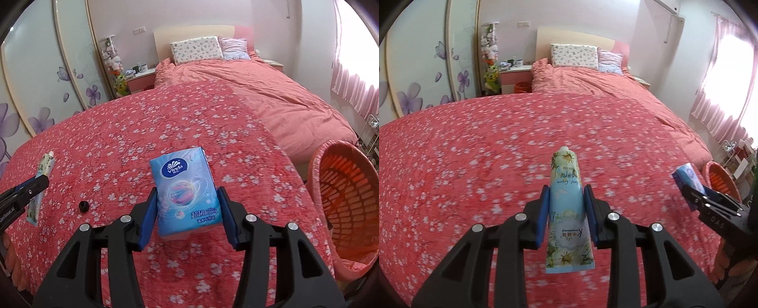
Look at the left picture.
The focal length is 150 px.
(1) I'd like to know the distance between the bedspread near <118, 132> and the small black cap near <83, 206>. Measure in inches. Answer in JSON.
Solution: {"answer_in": 6.1}
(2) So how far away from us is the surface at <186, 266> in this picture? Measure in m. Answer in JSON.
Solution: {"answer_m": 0.102}
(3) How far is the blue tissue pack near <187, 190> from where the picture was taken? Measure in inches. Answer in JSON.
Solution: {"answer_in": 4.2}
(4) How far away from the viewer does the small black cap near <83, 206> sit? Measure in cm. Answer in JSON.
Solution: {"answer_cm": 14.4}
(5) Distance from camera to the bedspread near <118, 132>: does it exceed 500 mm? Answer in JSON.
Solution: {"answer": false}
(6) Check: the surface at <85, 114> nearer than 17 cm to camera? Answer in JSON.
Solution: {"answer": false}
